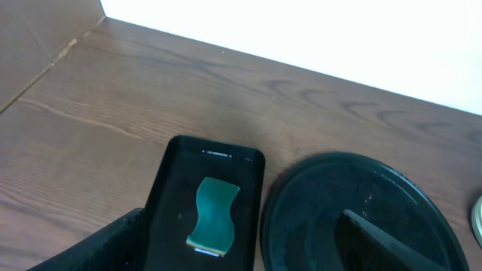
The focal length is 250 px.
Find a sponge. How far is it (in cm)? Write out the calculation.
Position in the image: (215, 214)
Opposite edges: (207, 253), (222, 180)
Size in the image = √((222 − 207)² + (253 − 180)²) = 75 px
Physical size ≈ 12.2 cm
Depth = focal length × physical size / size in the image = 250 × 12.2 / 75 = 40.7 cm
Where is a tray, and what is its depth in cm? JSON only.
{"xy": [169, 196], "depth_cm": 44.9}
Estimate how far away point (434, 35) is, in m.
0.527
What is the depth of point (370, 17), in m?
0.527
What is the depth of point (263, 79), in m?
0.642
